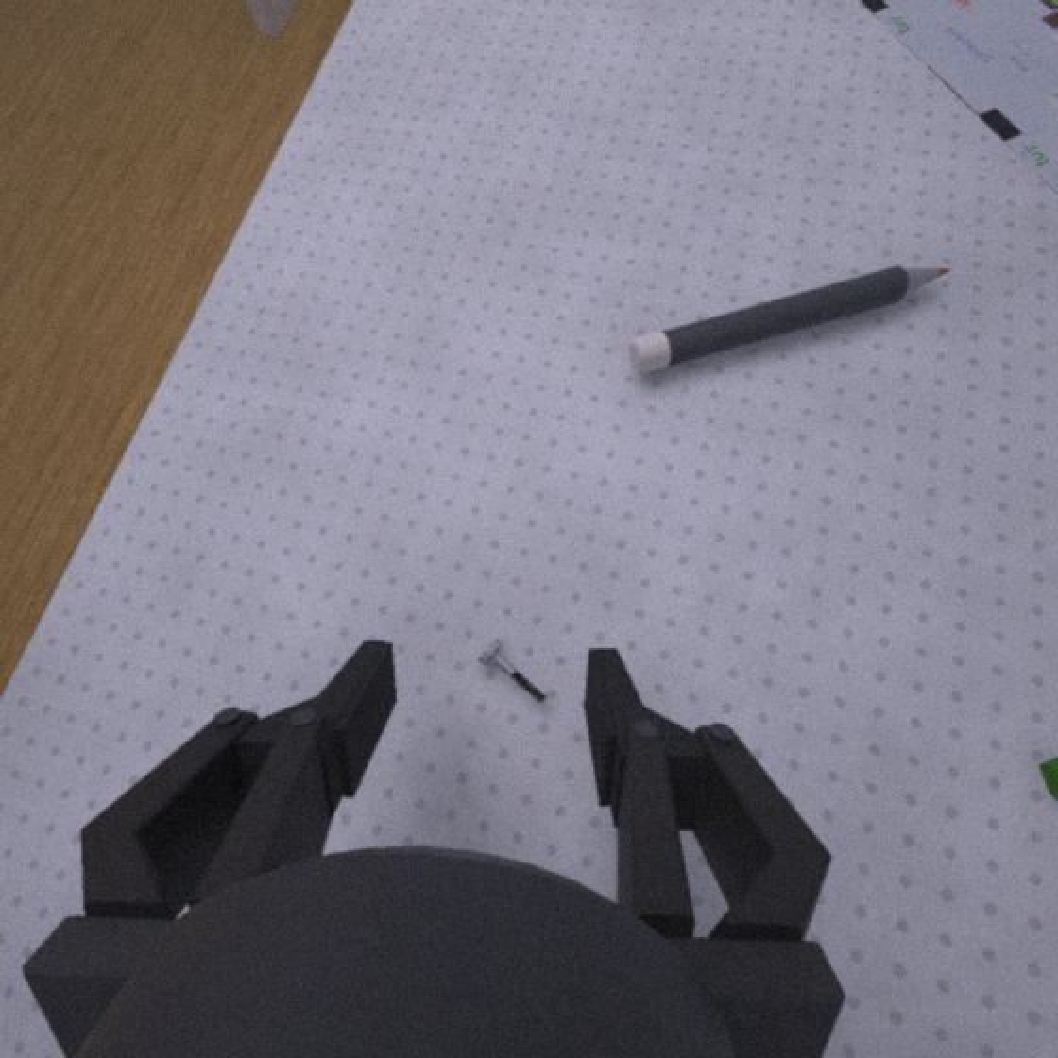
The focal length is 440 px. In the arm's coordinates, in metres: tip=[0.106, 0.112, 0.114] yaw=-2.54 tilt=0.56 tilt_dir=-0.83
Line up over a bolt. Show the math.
Bolt: pixel (509, 669)
Where the gripper would land: (504, 667)
Error right in the picture ≈ 0.002 m
Error up in the picture ≈ 0.000 m
Picture right, in the arm's axes = (cos(yaw), sin(yaw)) = (cos(-2.54), sin(-2.54)) = (-0.824, -0.566)
Picture up, in the arm's axes = (-sin(yaw), cos(yaw)) = (0.566, -0.824)
Move = error right * picture right + error up * picture up = 0.002 * (-0.824, -0.566) + 0.000 * (0.566, -0.824) = (-0.002, -0.001) m
Target = tip + move = (0.106, 0.112) + (-0.002, -0.001) = (0.104, 0.111) m
Distance to move = sqrt((-0.002)^2 + (-0.001)^2) = 0.002 m
Lined up already (within 0.02 m)? 0.002 < 0.02, so yes
